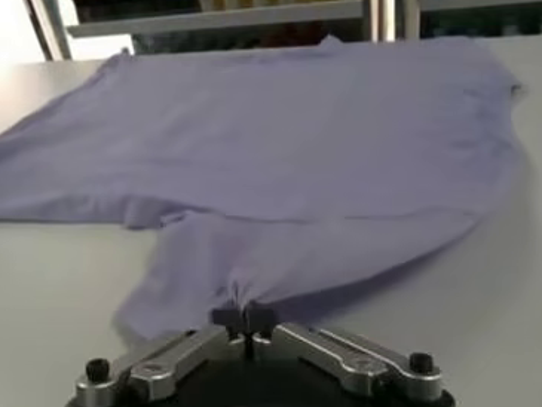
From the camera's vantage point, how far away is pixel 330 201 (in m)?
0.373

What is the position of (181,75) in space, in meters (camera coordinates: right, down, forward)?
(-0.121, -0.172, 0.656)

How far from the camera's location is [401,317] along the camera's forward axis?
282 mm

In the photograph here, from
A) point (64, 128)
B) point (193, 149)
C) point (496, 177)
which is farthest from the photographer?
point (64, 128)

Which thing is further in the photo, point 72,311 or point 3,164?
point 3,164

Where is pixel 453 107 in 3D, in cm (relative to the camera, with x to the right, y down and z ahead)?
(16.5, -8.7, 46.3)

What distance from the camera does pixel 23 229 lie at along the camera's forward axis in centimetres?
41.5

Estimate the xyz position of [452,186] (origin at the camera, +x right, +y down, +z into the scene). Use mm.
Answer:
(131, -12, 370)

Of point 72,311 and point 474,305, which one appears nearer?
point 474,305

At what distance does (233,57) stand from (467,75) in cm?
30.6

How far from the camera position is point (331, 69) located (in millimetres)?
591

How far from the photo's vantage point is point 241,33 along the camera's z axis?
4.791 feet

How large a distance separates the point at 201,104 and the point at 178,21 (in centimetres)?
82.0

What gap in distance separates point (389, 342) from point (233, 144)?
0.264m

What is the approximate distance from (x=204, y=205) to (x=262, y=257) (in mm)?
86

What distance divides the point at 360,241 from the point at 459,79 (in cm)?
26.9

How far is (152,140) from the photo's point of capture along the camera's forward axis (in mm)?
508

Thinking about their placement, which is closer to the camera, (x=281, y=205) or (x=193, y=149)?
(x=281, y=205)

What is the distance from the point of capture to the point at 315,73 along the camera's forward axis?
587 millimetres

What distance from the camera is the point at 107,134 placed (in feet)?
1.778

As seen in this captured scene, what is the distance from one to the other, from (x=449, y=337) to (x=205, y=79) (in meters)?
0.467

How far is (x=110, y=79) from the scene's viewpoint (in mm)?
693

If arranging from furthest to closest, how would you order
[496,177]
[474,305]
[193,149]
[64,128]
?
[64,128] > [193,149] > [496,177] > [474,305]
